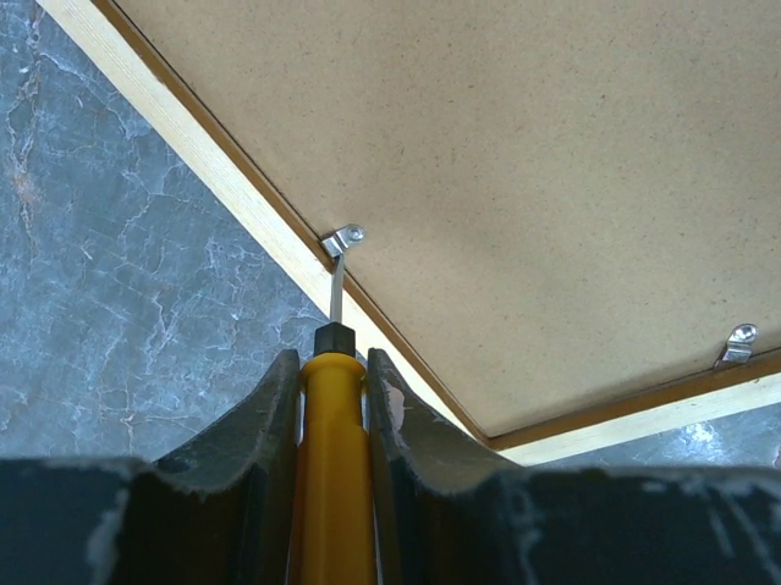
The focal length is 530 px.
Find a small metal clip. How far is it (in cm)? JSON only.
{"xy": [737, 353], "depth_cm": 18.6}
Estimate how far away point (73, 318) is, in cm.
26.6
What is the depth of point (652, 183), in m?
0.159
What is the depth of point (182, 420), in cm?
30.0
